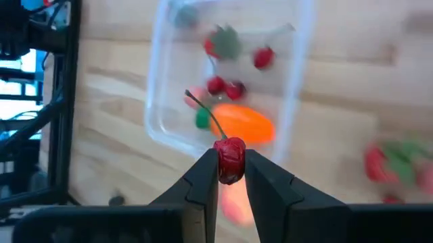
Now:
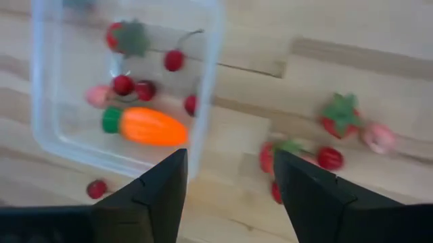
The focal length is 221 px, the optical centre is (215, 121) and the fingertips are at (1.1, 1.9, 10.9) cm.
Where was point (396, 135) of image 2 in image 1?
out of view
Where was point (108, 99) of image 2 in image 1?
[202, 98]
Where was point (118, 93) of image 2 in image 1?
[210, 93]
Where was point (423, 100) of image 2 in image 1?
out of view
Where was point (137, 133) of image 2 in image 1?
[226, 129]
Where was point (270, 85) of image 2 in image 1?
[376, 75]
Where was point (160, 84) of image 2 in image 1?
[248, 83]
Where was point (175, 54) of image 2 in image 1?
[264, 51]
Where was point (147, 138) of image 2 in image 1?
[235, 133]
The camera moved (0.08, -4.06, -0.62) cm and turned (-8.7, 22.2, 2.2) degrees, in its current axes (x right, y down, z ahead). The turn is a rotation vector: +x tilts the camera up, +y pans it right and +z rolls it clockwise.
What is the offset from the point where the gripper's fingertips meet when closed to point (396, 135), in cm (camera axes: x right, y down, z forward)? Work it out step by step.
Match in image 1: out of view, so can't triangulate
Estimated depth: about 21.4 cm
Right of the camera: about 17.8 cm
Down from the camera: about 1.3 cm
From the fingertips = (right, down, depth) - fingertips = (17.8, 1.3, 21.4) - (1.1, 1.9, 10.9) = (16.7, -0.6, 10.5) cm
Between the fingers? no
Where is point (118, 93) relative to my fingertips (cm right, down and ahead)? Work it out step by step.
Match in image 1: (210, 93)
Lens distortion: small
With the camera's turn undone = (210, 93) rotated by (8.7, -22.2, -2.2) degrees = (115, 55)
Disparity in y = 55 - 93 = -38 px
Pixels from centre = 55 - 121 = -66 px
Depth = (focal length * move down - pixels from centre * move ahead) / disparity = (221 * (-4.06) - (-66) * (-0.62)) / (-38) = (-897.26 - 40.92) / (-38) = -938.18 / (-38) = 24.7 cm
Right of the camera: about -11.0 cm
Down from the camera: about -3.2 cm
From the fingertips = (right, down, depth) - fingertips = (-11.0, -3.2, 24.7) - (1.1, 1.9, 10.9) = (-12.1, -5.1, 13.8) cm
Between the fingers? no
